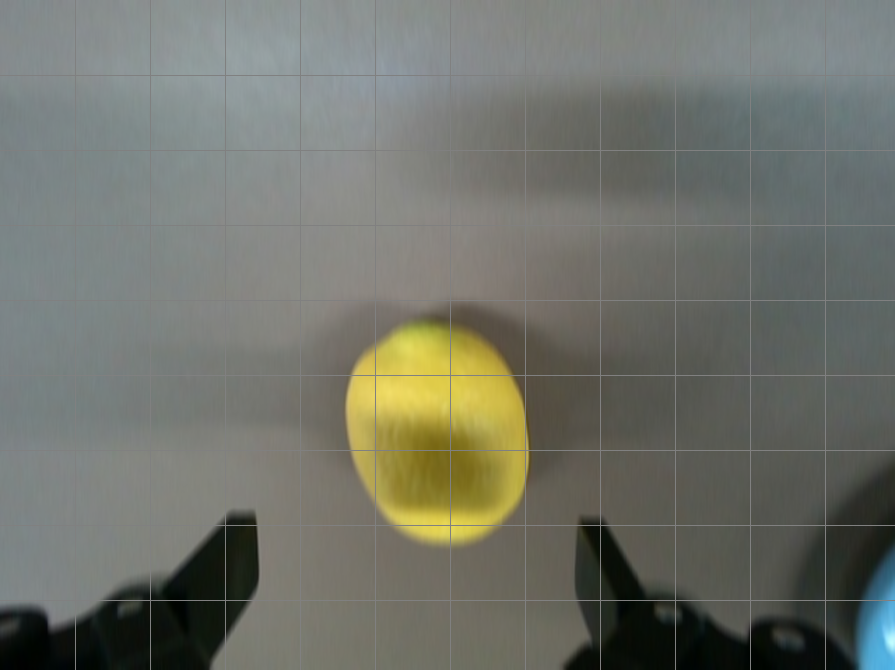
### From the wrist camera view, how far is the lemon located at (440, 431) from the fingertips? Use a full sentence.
The Euclidean distance from the gripper fingertips to the lemon located at (440, 431) is 3.6 cm.

